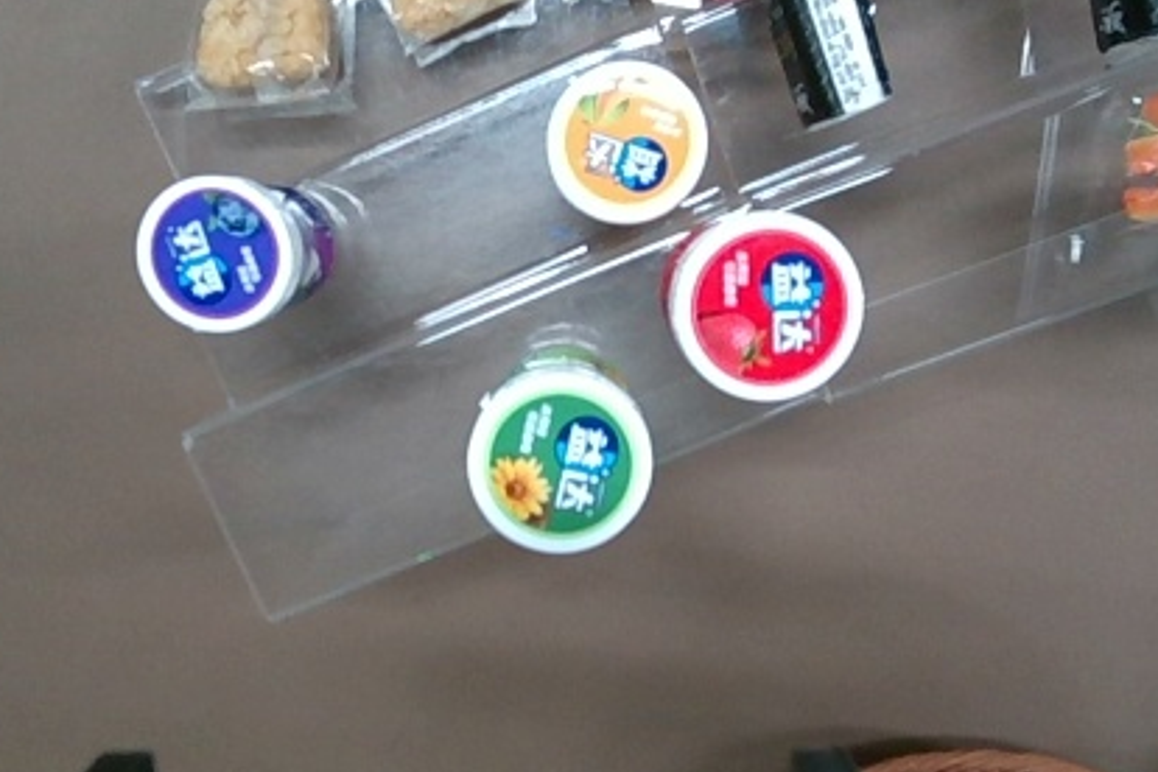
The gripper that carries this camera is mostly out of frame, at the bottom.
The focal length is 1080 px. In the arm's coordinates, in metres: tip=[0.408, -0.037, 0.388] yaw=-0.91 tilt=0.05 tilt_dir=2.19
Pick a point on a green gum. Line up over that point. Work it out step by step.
Green gum: pixel (560, 462)
Where the gripper would land: (549, 500)
Gap right in the picture ~ 0.004 m
Gap up in the picture ~ 0.011 m
Picture right, in the arm's axes = (cos(yaw), sin(yaw)) = (cos(-0.91), sin(-0.91)) = (0.614, -0.790)
Picture up, in the arm's axes = (-sin(yaw), cos(yaw)) = (0.790, 0.614)
Move = gap right * picture right + gap up * picture up = 0.004 * (0.614, -0.790) + 0.011 * (0.790, 0.614) = (0.011, 0.004) m
Target = tip + move = (0.408, -0.037) + (0.011, 0.004) = (0.419, -0.033) m
Length of the move = sqrt(0.011**2 + 0.004**2) = 0.012 m
Lined up before the move (within 0.02 m)? 0.012 < 0.02, so yes
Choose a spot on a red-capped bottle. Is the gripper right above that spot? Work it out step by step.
Red-capped bottle: pixel (765, 306)
Where the gripper would land: (549, 500)
Gap right in the picture ~ 0.063 m
Gap up in the picture ~ 0.056 m
Picture right, in the arm's axes = (cos(yaw), sin(yaw)) = (cos(-0.91), sin(-0.91)) = (0.614, -0.790)
Picture up, in the arm's axes = (-sin(yaw), cos(yaw)) = (0.790, 0.614)
Move = gap right * picture right + gap up * picture up = 0.063 * (0.614, -0.790) + 0.056 * (0.790, 0.614) = (0.083, -0.015) m
Target = tip + move = (0.408, -0.037) + (0.083, -0.015) = (0.491, -0.052) m
Length of the move = sqrt(0.083**2 + (-0.015)**2) = 0.084 m
Lined up (within 0.02 m)? 0.084 >= 0.02, so no
